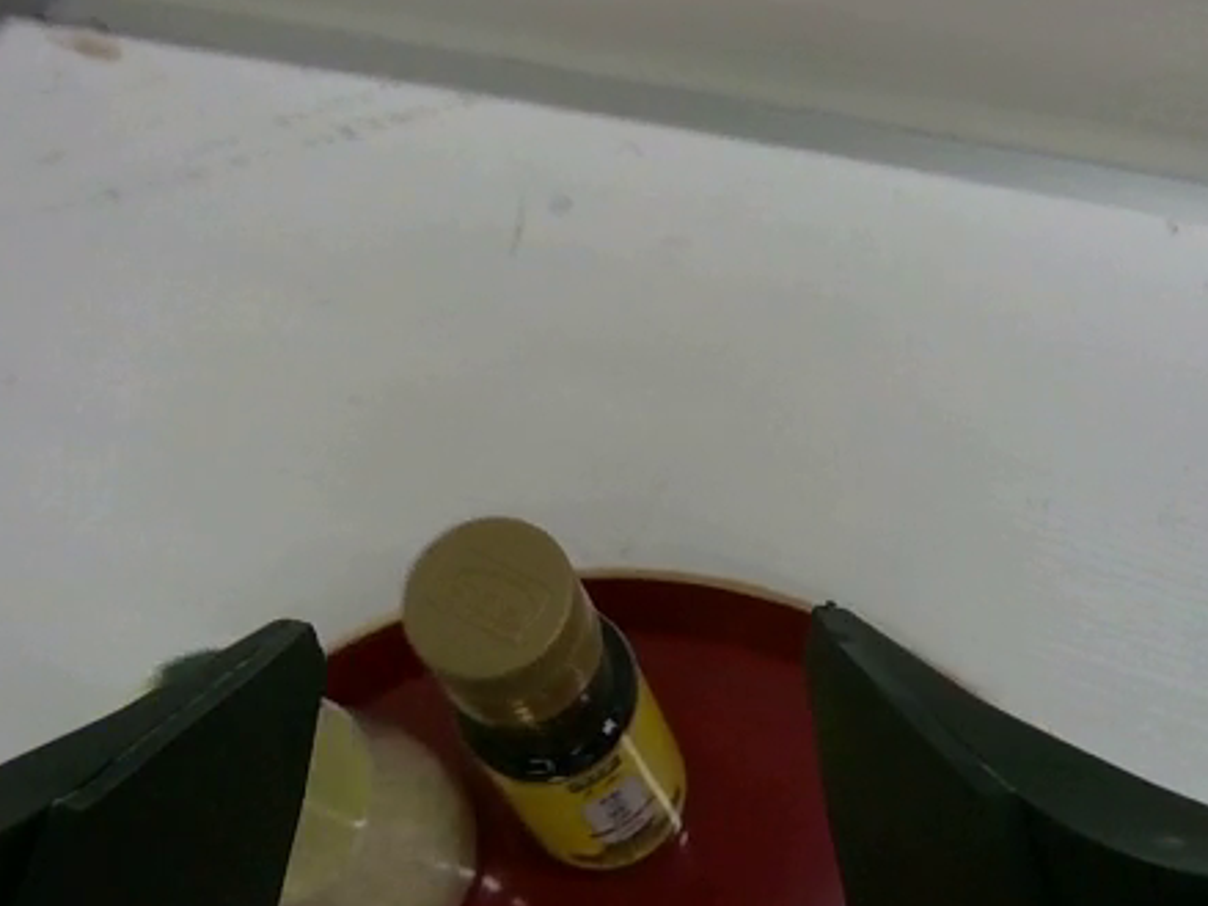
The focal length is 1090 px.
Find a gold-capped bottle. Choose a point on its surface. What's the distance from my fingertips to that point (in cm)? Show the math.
Where the fingertips would meet: pixel (560, 640), depth ~ 14.9 cm
Gold-capped bottle: pixel (540, 676), depth ~ 17.0 cm
Ahead = object depth - fingertip depth = 17.0 - 14.9 = 2.1 cm
Right of the fingertips ~ -0.4 cm
Down from the fingertips ~ 0.8 cm
Total distance = sqrt(ahead**2 + right**2 + down**2) = sqrt(2.1**2 + (-0.4)**2 + 0.8**2) = 2.3 cm
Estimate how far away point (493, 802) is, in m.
0.31
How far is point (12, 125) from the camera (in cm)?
47.5
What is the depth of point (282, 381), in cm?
38.8
